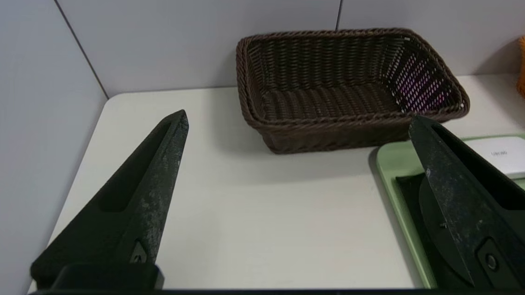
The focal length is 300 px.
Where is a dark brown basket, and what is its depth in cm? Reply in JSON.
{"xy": [335, 86], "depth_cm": 53.3}
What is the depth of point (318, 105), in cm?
50.0
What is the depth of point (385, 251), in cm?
34.9
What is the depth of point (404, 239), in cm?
36.1
